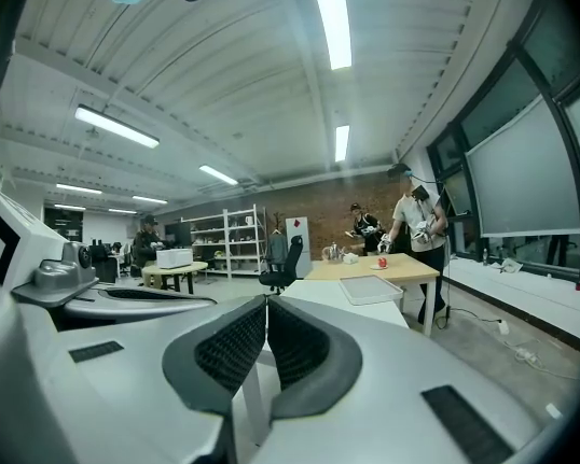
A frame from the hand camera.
is pixel [297, 255] more distant from the lens than pixel [125, 264]
(Y/N)
=> N
Of the two, pixel [195, 224] and pixel [281, 164], which is closest to the camera?
=> pixel [281, 164]
From pixel [297, 255], how far is pixel [281, 164], in m? Roughly is fine. Number only.
=> 2.4
What is the depth value of pixel [285, 236], in m? Roughly is fine. Number only.
=> 4.1
How far is pixel [213, 293] from me, looking through this camera, in m? Roughly is fine. Number only.
=> 3.2
Estimate the distance that separates pixel [285, 236] and pixel [213, 293]. Use m. Roughly is fine. Number only.
=> 2.2
Guess how far pixel [404, 259] is from the lens. Use m. Roughly is fine. Number only.
=> 1.5
